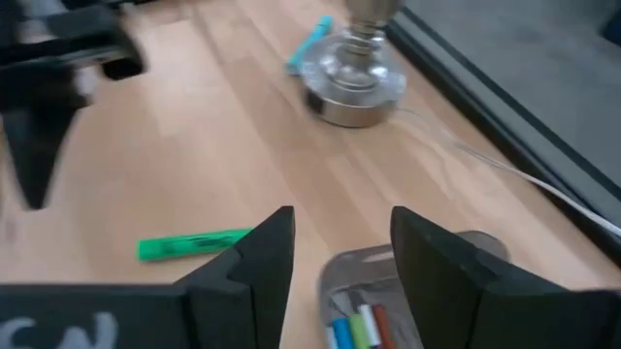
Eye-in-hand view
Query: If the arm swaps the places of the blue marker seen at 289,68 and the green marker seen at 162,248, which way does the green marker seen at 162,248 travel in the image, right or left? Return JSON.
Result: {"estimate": "right"}
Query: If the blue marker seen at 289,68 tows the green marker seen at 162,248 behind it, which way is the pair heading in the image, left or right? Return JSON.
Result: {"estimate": "right"}
